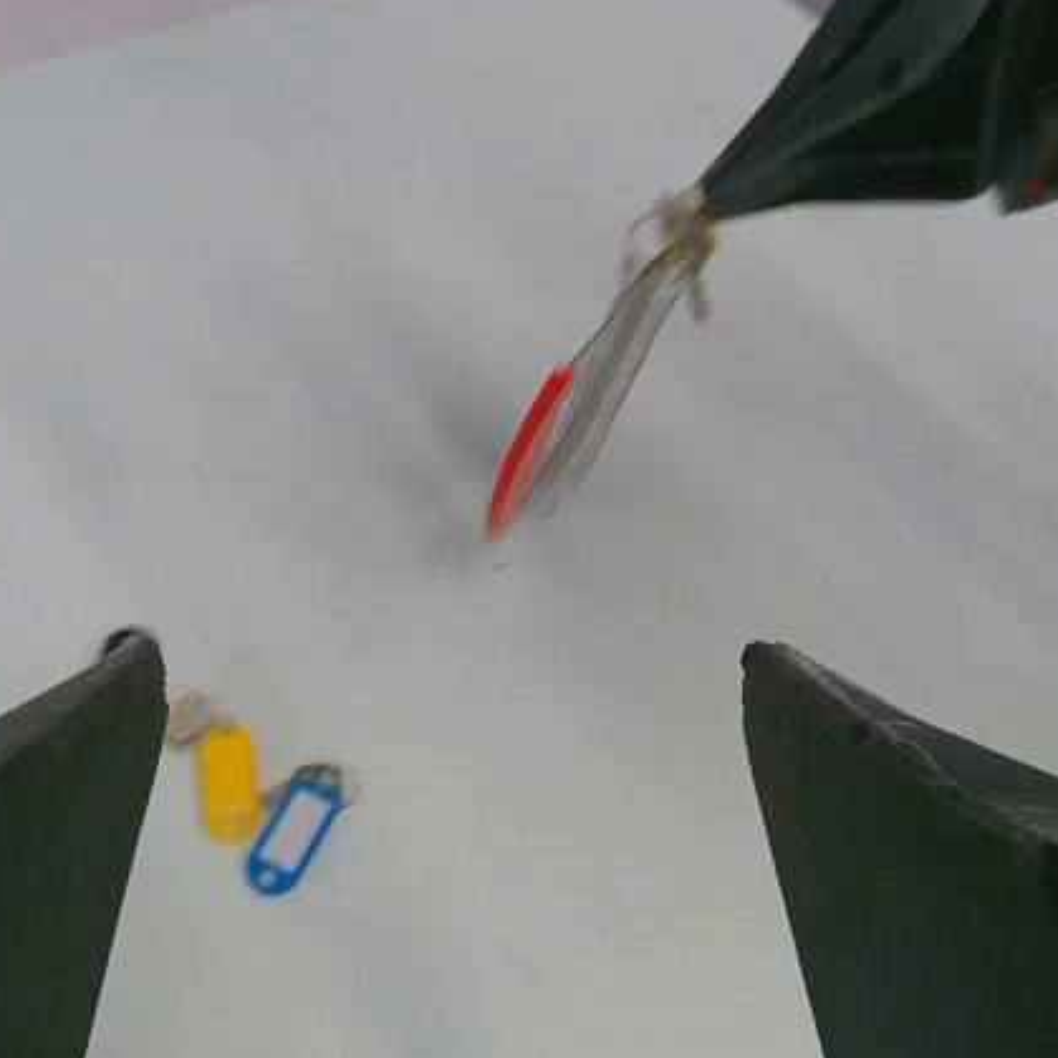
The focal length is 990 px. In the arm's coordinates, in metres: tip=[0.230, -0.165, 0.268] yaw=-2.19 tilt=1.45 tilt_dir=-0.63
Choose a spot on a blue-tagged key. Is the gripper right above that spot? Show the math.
Blue-tagged key: at (286, 847)
Spot straight below the gripper: (368, 966)
Gap right in the picture ~ -0.034 m
Gap up in the picture ~ 0.042 m
Picture right, in the arm's axes = (cos(yaw), sin(yaw)) = (cos(-2.19), sin(-2.19)) = (-0.580, -0.814)
Picture up, in the arm's axes = (-sin(yaw), cos(yaw)) = (0.814, -0.580)
Move = gap right * picture right + gap up * picture up = -0.034 * (-0.580, -0.814) + 0.042 * (0.814, -0.580) = (0.054, 0.003) m
Goal = tip + move = (0.230, -0.165) + (0.054, 0.003) = (0.284, -0.162) m
Length of the move = sqrt(0.054**2 + 0.003**2) = 0.054 m
Lined up (within 0.02 m)? 0.054 >= 0.02, so no
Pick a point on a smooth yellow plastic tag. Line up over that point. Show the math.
Smooth yellow plastic tag: at (231, 771)
Spot straight below the gripper: (368, 966)
Gap right in the picture ~ -0.058 m
Gap up in the picture ~ 0.071 m
Picture right, in the arm's axes = (cos(yaw), sin(yaw)) = (cos(-2.19), sin(-2.19)) = (-0.580, -0.814)
Picture up, in the arm's axes = (-sin(yaw), cos(yaw)) = (0.814, -0.580)
Move = gap right * picture right + gap up * picture up = -0.058 * (-0.580, -0.814) + 0.071 * (0.814, -0.580) = (0.091, 0.006) m
Goal = tip + move = (0.230, -0.165) + (0.091, 0.006) = (0.321, -0.159) m
Length of the move = sqrt(0.091**2 + 0.006**2) = 0.091 m
Lined up already (within 0.02 m)? 0.091 >= 0.02, so no
